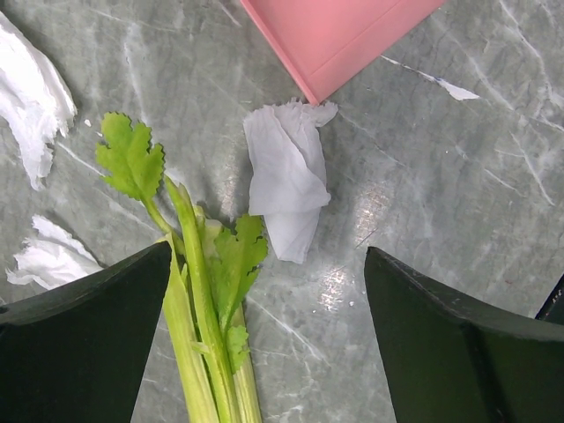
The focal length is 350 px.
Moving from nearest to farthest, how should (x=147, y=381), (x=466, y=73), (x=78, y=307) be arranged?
1. (x=78, y=307)
2. (x=466, y=73)
3. (x=147, y=381)

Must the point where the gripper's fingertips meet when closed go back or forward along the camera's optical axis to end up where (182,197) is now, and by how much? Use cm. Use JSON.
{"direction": "forward", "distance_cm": 4.3}

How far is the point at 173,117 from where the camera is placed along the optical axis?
21.4 centimetres

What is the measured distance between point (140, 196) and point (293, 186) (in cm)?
9.5

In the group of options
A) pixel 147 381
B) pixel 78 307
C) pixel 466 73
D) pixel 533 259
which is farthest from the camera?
pixel 147 381

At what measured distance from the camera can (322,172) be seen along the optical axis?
20.7 centimetres

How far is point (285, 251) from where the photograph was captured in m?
0.225

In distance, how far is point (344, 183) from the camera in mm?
217

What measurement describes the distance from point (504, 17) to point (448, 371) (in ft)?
0.672

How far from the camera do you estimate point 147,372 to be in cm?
25.8

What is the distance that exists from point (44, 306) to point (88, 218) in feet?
0.560

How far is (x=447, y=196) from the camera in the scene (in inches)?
8.46

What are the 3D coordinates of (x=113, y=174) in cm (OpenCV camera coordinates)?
(-10.5, -2.4, 21.4)

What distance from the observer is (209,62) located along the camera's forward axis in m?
0.206

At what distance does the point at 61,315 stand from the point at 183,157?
155mm

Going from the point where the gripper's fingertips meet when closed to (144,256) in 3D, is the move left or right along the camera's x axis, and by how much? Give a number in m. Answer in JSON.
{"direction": "left", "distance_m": 0.043}

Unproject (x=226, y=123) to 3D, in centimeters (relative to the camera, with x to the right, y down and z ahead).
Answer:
(-3.4, -5.6, 21.3)

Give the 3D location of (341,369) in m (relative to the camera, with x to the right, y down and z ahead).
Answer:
(0.044, 0.113, 0.248)

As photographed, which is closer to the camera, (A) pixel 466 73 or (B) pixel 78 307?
(B) pixel 78 307

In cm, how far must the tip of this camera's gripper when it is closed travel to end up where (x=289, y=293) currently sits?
9.5

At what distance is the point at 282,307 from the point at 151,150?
13.6cm

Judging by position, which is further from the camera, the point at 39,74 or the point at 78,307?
the point at 39,74

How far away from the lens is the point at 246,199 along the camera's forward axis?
0.733ft

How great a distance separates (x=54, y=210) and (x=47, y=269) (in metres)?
0.041

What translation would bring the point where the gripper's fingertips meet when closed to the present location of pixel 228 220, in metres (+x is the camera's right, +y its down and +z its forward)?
(-0.028, -0.013, 0.078)

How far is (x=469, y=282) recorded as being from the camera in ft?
0.744
